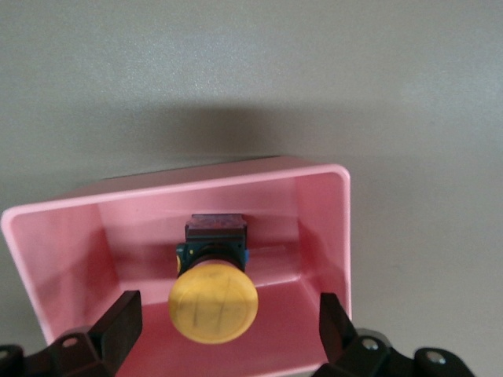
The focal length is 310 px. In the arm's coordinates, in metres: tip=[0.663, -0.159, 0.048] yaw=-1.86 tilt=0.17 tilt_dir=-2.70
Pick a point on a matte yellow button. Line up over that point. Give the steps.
Matte yellow button: pixel (214, 298)
Spot straight below the gripper: (233, 300)
Gap right in the picture ≈ -0.009 m
Gap up in the picture ≈ 0.023 m
Picture right, in the arm's axes = (cos(yaw), sin(yaw)) = (cos(-1.86), sin(-1.86)) = (-0.285, -0.958)
Picture up, in the arm's axes = (-sin(yaw), cos(yaw)) = (0.958, -0.285)
Move = gap right * picture right + gap up * picture up = -0.009 * (-0.285, -0.958) + 0.023 * (0.958, -0.285) = (0.025, 0.002) m
Target = tip + move = (0.663, -0.159) + (0.025, 0.002) = (0.688, -0.157) m
Length of the move = sqrt(0.025^2 + 0.002^2) = 0.025 m
Already lined up (within 0.02 m)? 0.025 >= 0.02, so no
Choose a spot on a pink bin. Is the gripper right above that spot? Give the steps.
Pink bin: pixel (91, 243)
Spot straight below the gripper: (233, 300)
Gap right in the picture ≈ -0.080 m
Gap up in the picture ≈ 0.026 m
Picture right, in the arm's axes = (cos(yaw), sin(yaw)) = (cos(-1.86), sin(-1.86)) = (-0.285, -0.958)
Picture up, in the arm's axes = (-sin(yaw), cos(yaw)) = (0.958, -0.285)
Move = gap right * picture right + gap up * picture up = -0.080 * (-0.285, -0.958) + 0.026 * (0.958, -0.285) = (0.048, 0.069) m
Target = tip + move = (0.663, -0.159) + (0.048, 0.069) = (0.711, -0.090) m
Length of the move = sqrt(0.048^2 + 0.069^2) = 0.084 m
Lined up (within 0.02 m)? 0.084 >= 0.02, so no
